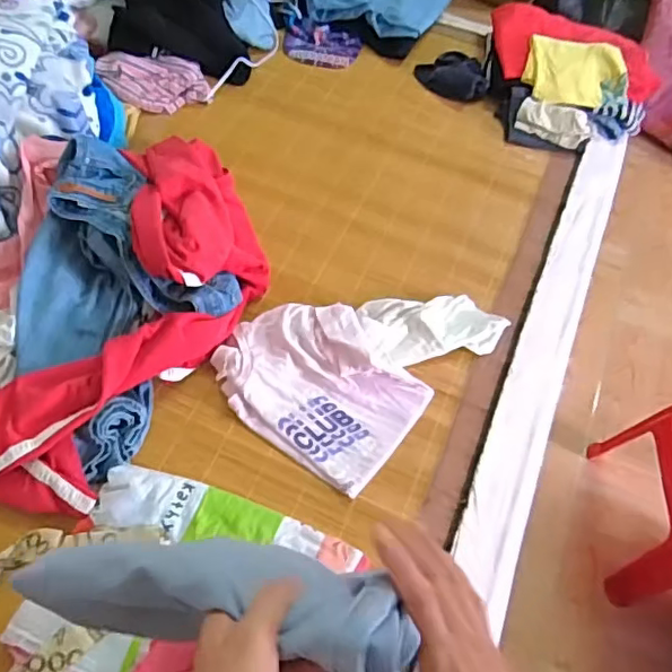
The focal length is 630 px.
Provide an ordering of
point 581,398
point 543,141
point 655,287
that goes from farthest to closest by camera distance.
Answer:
point 655,287 > point 581,398 > point 543,141

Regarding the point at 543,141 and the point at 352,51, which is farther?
the point at 352,51

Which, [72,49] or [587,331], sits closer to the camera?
[72,49]

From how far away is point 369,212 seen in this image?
109.0cm

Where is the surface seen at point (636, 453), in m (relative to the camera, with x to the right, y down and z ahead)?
(0.640, 0.250, 1.399)

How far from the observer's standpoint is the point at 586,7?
1.900 metres

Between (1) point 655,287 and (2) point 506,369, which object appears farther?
(1) point 655,287

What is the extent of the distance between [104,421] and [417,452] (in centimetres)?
41.4

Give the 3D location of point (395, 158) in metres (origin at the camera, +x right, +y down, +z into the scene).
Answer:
(0.108, -0.323, 1.146)

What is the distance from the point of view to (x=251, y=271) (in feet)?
3.119

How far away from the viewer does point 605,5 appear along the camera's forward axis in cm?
188.8

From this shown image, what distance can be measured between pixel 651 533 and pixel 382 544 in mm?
1092

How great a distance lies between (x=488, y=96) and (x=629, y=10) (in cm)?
99.0

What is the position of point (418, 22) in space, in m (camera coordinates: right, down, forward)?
(0.168, -0.644, 1.289)

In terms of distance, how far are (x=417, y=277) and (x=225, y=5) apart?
0.659m

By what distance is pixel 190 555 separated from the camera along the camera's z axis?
403mm

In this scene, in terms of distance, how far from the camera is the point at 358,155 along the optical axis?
1147 mm

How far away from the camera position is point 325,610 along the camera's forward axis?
37.0cm

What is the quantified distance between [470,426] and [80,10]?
1.073m

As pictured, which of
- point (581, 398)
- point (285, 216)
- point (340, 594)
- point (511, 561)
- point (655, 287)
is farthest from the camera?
point (655, 287)

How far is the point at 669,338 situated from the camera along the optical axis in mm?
1686

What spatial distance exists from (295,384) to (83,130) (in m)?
0.538

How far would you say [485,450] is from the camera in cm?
88.0
